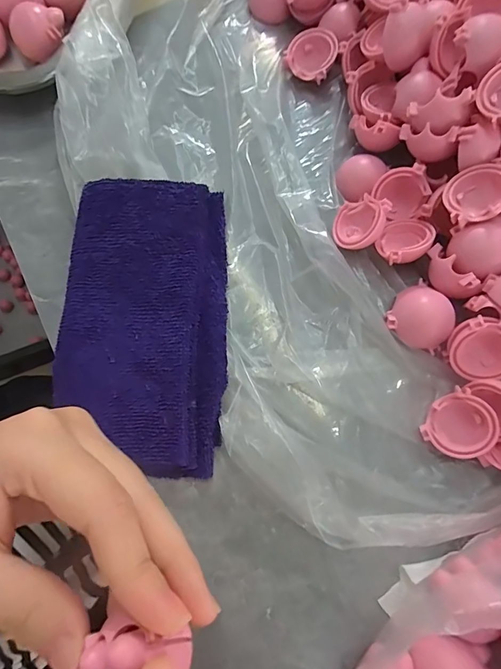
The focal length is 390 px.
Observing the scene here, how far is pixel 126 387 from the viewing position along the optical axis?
0.19 metres

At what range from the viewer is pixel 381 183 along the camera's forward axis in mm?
211

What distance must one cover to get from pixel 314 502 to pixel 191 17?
0.979 ft

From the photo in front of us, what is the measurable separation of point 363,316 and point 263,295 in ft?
0.17

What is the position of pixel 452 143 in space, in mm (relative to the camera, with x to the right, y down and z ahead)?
(100, -94, 195)

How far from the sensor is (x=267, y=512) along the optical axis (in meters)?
0.19

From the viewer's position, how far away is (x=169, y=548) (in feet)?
0.46

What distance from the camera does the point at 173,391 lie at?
187 millimetres

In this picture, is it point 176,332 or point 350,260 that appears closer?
point 176,332

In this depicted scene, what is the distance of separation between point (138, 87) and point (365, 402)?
0.22 m

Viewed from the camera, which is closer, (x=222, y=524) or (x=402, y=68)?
(x=222, y=524)

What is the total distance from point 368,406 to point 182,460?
3.72 inches

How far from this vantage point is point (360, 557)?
18.1 cm

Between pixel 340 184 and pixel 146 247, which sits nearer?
pixel 146 247

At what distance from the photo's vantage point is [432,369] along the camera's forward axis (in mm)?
201

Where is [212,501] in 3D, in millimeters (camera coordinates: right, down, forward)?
(-18, 80, 190)

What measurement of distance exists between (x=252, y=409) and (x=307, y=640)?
0.10m

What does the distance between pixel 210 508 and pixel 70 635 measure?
0.251 feet

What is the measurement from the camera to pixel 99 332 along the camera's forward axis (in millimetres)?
198

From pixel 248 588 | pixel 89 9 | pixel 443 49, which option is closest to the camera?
pixel 248 588

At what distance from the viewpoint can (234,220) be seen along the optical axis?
0.724ft

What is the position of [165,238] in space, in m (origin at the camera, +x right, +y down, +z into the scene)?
(-0.044, -0.049, 0.203)

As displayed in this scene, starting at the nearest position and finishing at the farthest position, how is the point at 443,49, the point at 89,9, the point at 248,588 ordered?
the point at 248,588
the point at 443,49
the point at 89,9
